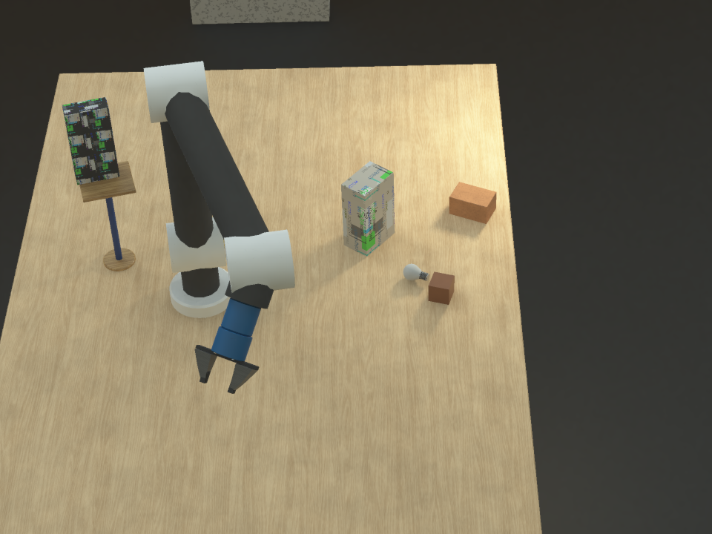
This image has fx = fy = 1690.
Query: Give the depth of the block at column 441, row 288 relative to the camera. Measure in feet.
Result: About 11.2 ft.
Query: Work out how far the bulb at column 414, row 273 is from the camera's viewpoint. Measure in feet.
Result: Its depth is about 11.3 ft.
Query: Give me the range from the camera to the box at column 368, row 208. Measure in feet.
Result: Depth: 11.3 ft.
